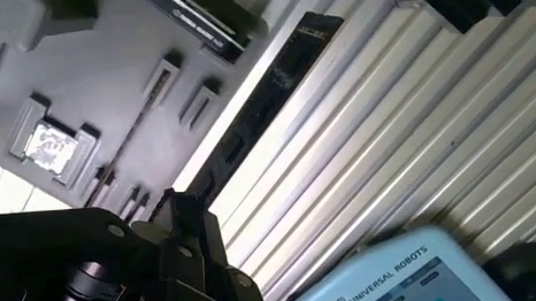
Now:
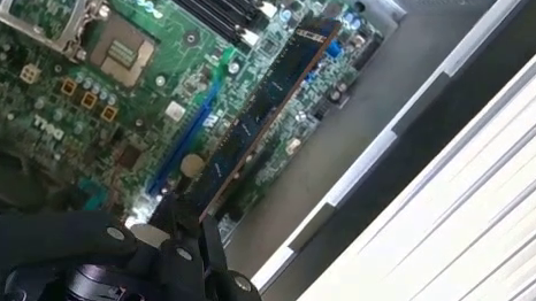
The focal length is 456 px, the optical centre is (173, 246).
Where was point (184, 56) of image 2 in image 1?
out of view
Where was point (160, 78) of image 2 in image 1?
out of view
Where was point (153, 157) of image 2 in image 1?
out of view
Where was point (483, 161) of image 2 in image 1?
out of view
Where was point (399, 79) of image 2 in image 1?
out of view
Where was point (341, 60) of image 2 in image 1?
out of view
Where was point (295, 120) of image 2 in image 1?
out of view
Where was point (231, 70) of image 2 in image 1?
out of view
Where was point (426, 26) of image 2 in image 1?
out of view
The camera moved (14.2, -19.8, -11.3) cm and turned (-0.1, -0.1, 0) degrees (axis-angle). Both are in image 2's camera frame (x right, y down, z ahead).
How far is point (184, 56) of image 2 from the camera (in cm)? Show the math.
In image 1: out of view, so can't triangulate
Depth ≈ 34.6 cm
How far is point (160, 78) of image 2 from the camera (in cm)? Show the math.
In image 1: out of view, so can't triangulate
Depth ≈ 35.0 cm
